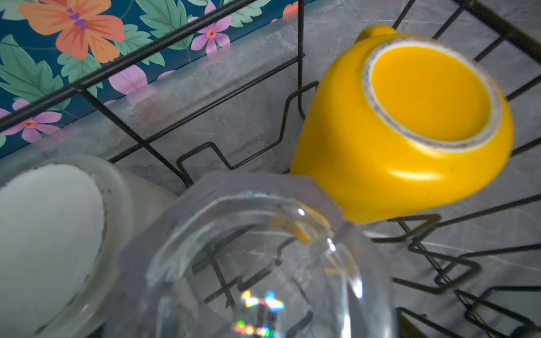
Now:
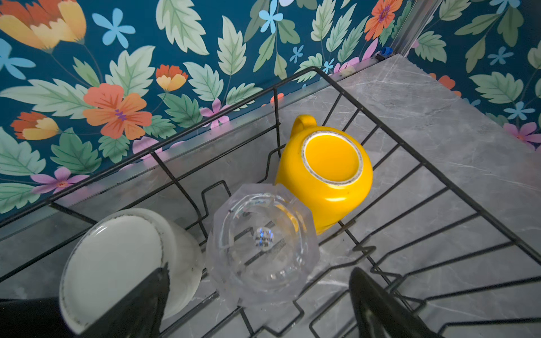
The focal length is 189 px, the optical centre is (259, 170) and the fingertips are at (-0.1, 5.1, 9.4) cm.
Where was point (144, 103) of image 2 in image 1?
[108, 1]
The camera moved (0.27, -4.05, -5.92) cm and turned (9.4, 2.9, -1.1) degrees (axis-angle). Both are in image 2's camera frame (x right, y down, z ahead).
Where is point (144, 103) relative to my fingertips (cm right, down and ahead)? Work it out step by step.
Match in image 1: (108, 1)
Lens distortion: small
Corrected for the turn = (108, 1) rotated by (-9.4, -2.9, 1.1) degrees = (114, 42)
Parallax in y = 42 - 103 = -61 px
Pixels from centre = 42 - 170 = -128 px
Depth = (focal length * move down - pixels from centre * move ahead) / parallax = (189 * (-4.05) - (-128) * (-5.92)) / (-61) = (-765.45 - 757.76) / (-61) = -1523.21 / (-61) = 25.0 cm
Right of the camera ~ -15.2 cm
Down from the camera ~ -8.3 cm
Offset = (right, down, depth) - fingertips = (-15.2, -8.3, 25.0) - (-0.1, 5.1, 9.4) = (-15.1, -13.4, 15.6) cm
If I closed now, would that point be between the fingertips? no
